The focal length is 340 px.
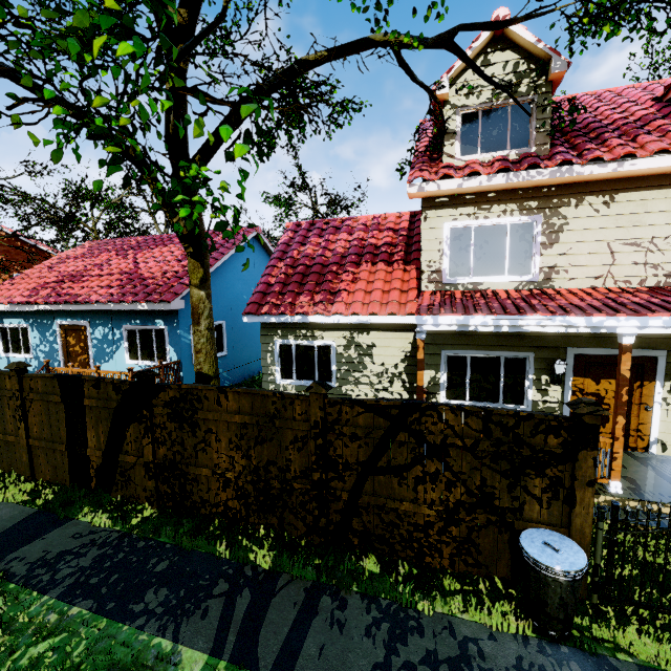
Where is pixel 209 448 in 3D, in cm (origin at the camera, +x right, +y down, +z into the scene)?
(-217, 193, 575)

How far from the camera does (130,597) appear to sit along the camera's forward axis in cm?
449

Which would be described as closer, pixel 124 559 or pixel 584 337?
pixel 124 559

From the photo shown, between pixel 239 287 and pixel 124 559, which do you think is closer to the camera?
pixel 124 559

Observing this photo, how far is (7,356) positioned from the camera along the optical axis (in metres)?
14.3

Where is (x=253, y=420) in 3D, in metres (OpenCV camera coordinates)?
(-1.32, 1.37, 5.37)

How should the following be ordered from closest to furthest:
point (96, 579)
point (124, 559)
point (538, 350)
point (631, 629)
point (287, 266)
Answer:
point (631, 629)
point (96, 579)
point (124, 559)
point (538, 350)
point (287, 266)

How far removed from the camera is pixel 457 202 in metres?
7.68

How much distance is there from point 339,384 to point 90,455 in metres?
6.10

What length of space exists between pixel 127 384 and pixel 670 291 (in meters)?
10.3

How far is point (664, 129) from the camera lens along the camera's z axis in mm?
6676

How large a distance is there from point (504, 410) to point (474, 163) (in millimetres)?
5683

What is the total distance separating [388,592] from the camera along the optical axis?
14.5 ft

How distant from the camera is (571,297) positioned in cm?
656

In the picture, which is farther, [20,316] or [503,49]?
[20,316]

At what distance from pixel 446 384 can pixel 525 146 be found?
18.2ft

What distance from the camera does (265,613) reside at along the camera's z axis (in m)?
4.22

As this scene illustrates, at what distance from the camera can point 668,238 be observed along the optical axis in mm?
6633

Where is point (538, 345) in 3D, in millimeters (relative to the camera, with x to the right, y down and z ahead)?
(4559, 224, 7539)

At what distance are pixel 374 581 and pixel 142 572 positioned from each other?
11.0 ft

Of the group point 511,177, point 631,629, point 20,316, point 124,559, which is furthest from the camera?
point 20,316

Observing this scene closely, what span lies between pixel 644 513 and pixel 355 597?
5001mm

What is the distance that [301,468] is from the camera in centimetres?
525
